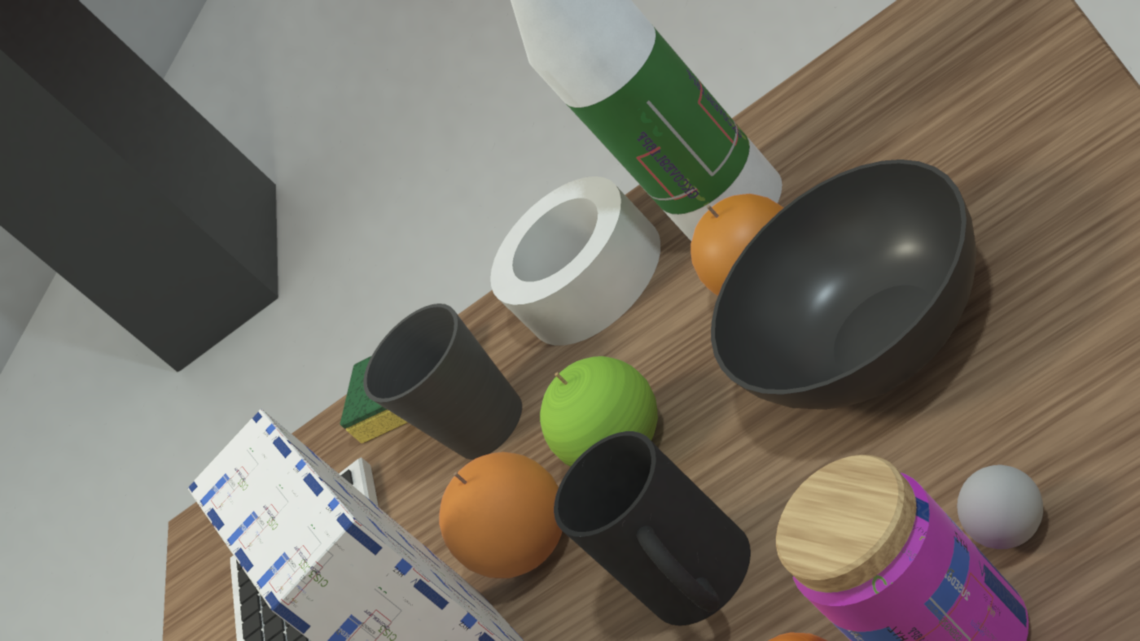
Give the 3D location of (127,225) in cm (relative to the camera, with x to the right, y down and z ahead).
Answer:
(-72.0, -15.4, 316.7)

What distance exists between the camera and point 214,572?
1478 mm

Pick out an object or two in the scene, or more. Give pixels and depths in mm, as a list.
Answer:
- cup (452, 391): 1303 mm
- mug (657, 533): 1068 mm

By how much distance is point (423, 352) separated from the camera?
1.367 metres

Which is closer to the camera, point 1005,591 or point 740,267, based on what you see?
point 1005,591

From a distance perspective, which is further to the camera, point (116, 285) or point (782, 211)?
point (116, 285)

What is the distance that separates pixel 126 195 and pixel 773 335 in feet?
6.969

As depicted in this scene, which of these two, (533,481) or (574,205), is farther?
(574,205)

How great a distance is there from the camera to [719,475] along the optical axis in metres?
1.180

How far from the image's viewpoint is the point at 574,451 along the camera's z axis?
120.9cm

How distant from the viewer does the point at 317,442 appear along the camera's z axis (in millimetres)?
1503

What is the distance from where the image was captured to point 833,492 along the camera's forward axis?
0.923m

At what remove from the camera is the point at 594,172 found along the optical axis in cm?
290.1

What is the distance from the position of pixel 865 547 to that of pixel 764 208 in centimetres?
38.3

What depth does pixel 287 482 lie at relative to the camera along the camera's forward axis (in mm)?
1073

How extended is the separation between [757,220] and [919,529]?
36.3 centimetres

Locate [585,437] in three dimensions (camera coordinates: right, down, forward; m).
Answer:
(0.009, 0.072, 1.201)

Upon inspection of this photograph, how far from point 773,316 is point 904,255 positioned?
0.288 ft
